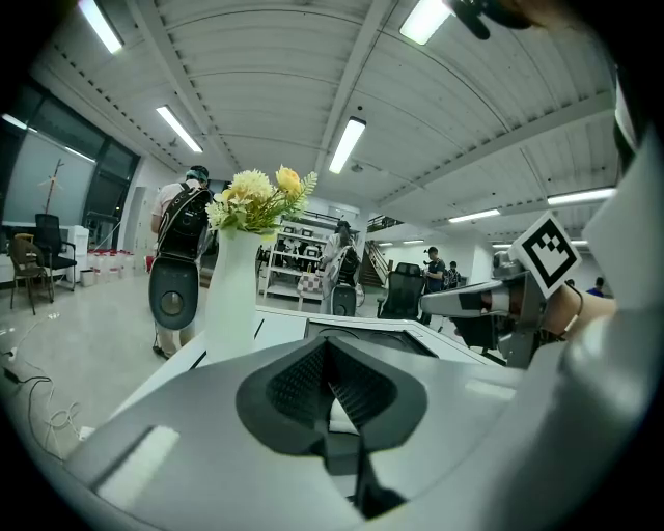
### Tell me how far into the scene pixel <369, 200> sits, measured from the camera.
around 4.00 meters

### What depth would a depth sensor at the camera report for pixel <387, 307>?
around 2.09 meters

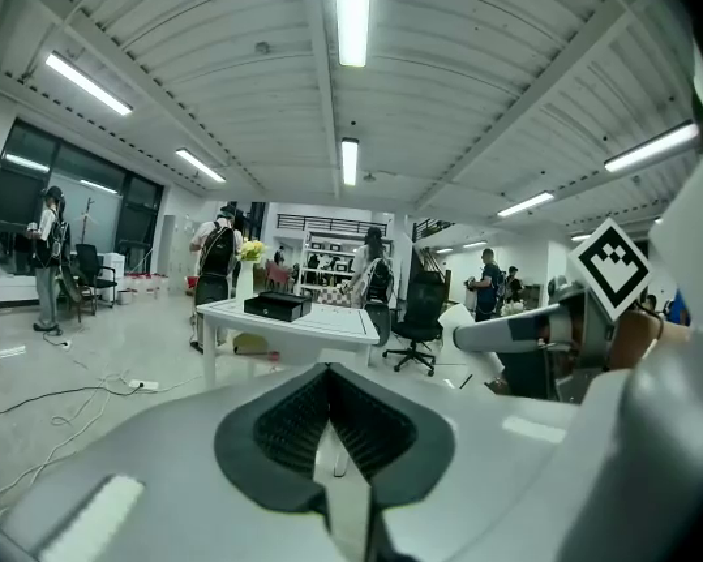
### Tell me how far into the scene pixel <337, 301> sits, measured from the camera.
around 2.81 meters

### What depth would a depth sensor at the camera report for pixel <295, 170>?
around 3.41 meters

